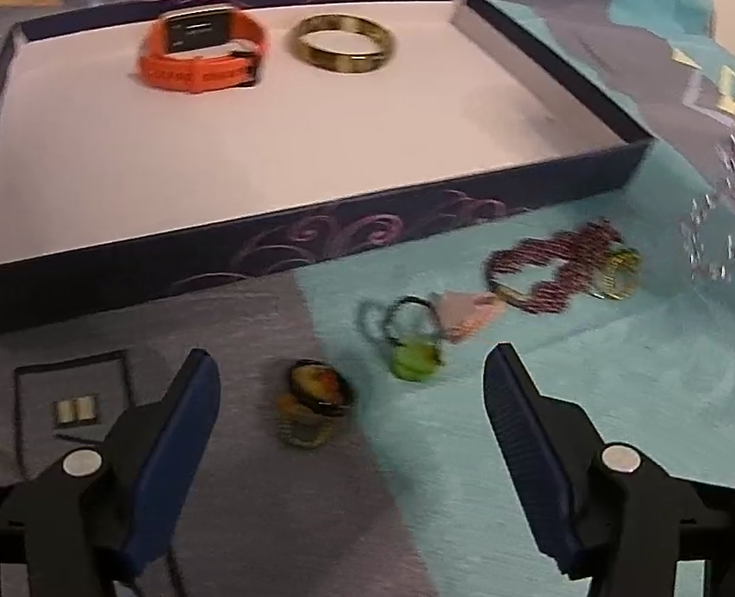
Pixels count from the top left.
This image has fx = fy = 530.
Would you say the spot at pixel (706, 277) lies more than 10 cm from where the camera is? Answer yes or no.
Yes
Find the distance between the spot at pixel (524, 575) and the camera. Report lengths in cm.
13.3 cm
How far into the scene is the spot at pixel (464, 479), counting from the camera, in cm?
15.0 cm
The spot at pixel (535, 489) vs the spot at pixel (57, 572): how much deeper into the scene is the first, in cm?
3.3 cm
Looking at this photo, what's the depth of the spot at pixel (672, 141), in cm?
29.0 cm
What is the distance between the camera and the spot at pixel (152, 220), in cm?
18.6 cm
